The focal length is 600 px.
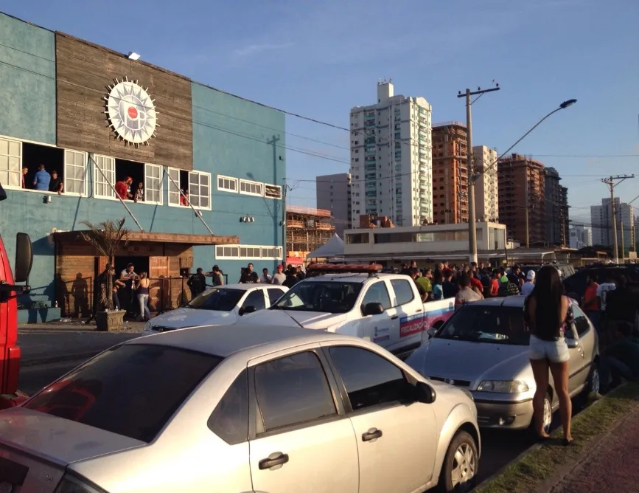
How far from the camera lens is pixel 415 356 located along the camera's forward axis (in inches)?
297

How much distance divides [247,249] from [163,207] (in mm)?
5589

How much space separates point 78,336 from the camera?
16.3 m

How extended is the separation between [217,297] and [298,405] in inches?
366

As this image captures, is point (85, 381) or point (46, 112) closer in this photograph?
point (85, 381)

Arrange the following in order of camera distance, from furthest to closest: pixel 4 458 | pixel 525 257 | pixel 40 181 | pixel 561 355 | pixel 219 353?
pixel 525 257, pixel 40 181, pixel 561 355, pixel 219 353, pixel 4 458

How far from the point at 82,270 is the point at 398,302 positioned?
1488 centimetres

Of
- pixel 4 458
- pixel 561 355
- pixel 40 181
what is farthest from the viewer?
pixel 40 181

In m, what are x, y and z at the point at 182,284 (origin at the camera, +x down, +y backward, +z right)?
(1.47, -23.14, -5.31)

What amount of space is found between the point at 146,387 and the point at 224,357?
0.47m

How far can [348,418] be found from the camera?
3.90 m

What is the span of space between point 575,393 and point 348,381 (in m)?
5.23

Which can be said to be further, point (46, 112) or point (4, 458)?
point (46, 112)

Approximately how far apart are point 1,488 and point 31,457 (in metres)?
0.23

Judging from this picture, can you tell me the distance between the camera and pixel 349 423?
3.87 m

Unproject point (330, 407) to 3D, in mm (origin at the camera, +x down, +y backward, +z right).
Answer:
(1030, -3840, 71)

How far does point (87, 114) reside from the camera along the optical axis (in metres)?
22.3

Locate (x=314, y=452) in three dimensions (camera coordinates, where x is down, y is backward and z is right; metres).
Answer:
(1.21, -3.52, -0.03)

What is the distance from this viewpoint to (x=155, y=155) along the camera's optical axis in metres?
25.1

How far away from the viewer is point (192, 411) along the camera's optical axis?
312cm

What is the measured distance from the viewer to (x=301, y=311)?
9680 millimetres

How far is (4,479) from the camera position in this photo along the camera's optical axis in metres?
2.84
